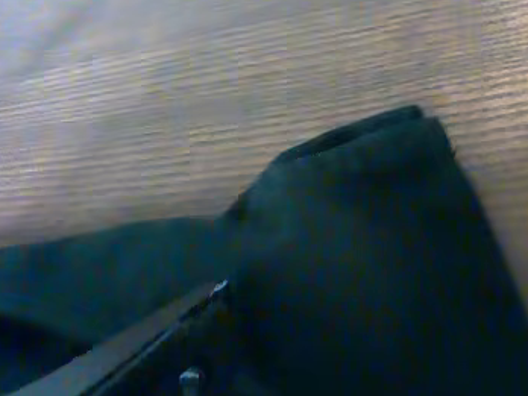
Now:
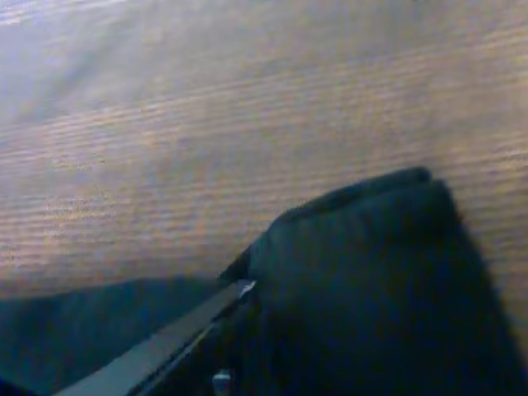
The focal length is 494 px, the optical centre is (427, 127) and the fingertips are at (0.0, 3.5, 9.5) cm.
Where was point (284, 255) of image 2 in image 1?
[280, 197]
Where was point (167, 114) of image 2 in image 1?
[160, 64]
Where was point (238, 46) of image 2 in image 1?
out of view
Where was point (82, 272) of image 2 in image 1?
[85, 218]
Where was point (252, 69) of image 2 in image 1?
[243, 16]
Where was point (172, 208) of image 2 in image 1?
[169, 155]
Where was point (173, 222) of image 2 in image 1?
[171, 168]
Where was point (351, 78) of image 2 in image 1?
[342, 22]
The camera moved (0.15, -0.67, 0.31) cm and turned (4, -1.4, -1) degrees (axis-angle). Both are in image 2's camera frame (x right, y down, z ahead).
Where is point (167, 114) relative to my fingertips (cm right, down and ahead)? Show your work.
In image 1: (160, 64)
Lens distortion: small
Corrected for the turn = (160, 64) rotated by (-4, 1.4, 1) degrees = (178, 95)
Parallax in y = 95 - 114 = -19 px
Pixels from centre = 95 - 127 = -32 px
Depth = (focal length · move down - pixels from centre · move ahead) / parallax = (494 · (-0.67) - (-32) · 0.31) / (-19) = (-330.98 - (-9.92)) / (-19) = -321.06 / (-19) = 16.9 cm
Right of the camera = (x - centre x) · depth / focal length = (167 - 427) · 16.9 / 494 = -8.9 cm
Down from the camera = (y - centre y) · depth / focal length = (114 - 127) · 16.9 / 494 = -0.4 cm
From the fingertips = (right, down, depth) - fingertips = (-8.9, -0.4, 16.9) - (0.0, 3.5, 9.5) = (-8.9, -3.9, 7.4) cm
Between the fingers? no
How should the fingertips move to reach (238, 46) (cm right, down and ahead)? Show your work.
In image 1: out of view, so can't triangulate
Estimated depth ≈ 16.3 cm
Right of the camera = (x - centre x) · depth / focal length = (238 - 427) · 16.3 / 494 = -6.2 cm
Down from the camera = (y - centre y) · depth / focal length = (46 - 127) · 16.3 / 494 = -2.7 cm
From the fingertips = (right, down, depth) - fingertips = (-6.2, -2.7, 16.3) - (0.0, 3.5, 9.5) = (-6.2, -6.2, 6.8) cm
Between the fingers? no
